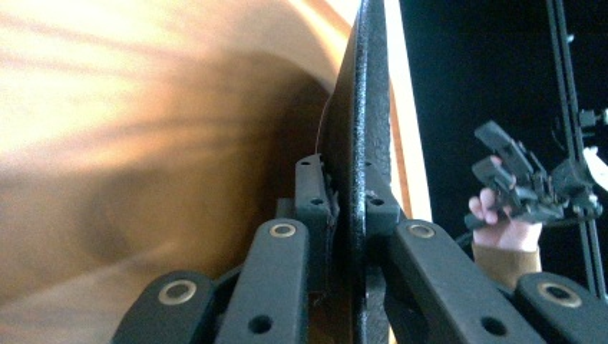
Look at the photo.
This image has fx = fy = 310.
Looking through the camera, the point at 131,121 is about 90 mm away.
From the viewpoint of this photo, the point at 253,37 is 148 mm away.
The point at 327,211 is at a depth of 82 mm.
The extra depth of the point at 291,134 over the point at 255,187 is 31 mm.
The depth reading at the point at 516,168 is 402 mm.
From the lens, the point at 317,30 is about 213 mm away.
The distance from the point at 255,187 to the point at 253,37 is 71 mm.
